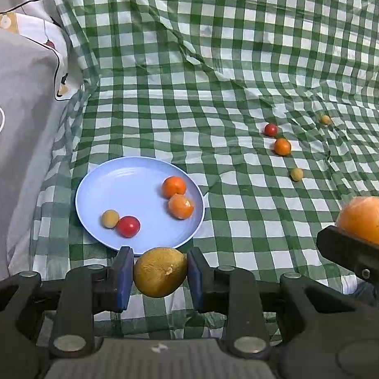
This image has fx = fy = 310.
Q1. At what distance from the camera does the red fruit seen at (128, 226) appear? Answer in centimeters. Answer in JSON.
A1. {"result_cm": 42.4}

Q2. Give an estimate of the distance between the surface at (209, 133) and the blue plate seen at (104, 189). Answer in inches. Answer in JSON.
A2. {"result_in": 10.5}

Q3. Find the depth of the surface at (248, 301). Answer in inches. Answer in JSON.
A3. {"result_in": 3.2}

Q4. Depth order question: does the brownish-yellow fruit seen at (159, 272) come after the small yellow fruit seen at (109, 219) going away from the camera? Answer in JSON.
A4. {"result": false}

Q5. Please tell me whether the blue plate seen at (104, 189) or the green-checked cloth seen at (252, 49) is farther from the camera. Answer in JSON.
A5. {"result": "green-checked cloth"}

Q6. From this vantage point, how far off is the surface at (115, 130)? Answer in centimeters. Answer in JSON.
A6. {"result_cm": 59.3}

